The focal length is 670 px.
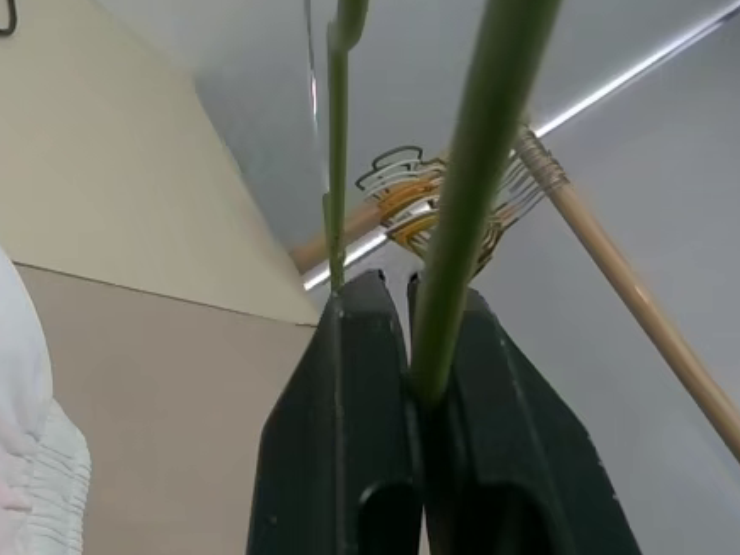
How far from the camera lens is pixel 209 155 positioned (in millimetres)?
758

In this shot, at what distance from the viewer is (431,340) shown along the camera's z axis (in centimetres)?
6.8

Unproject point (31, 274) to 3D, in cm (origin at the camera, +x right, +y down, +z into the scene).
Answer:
(-16.9, -0.1, 31.9)

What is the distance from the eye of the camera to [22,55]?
0.460 metres

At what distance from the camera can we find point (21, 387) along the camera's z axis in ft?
0.787

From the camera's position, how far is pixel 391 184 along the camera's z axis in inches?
28.37

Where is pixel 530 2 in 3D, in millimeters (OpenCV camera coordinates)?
(13, -23, 56)

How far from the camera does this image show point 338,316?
0.077 metres

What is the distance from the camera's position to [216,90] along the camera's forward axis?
31.91 inches

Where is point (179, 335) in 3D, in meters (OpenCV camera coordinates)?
(-0.126, 0.038, 0.431)

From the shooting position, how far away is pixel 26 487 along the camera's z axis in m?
0.225

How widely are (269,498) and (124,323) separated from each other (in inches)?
13.42

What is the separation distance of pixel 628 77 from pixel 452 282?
4.284 feet

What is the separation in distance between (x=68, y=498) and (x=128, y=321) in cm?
15.6

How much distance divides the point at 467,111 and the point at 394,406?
29mm

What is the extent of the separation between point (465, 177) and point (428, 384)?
0.022 m

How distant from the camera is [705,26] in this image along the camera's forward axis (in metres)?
1.196
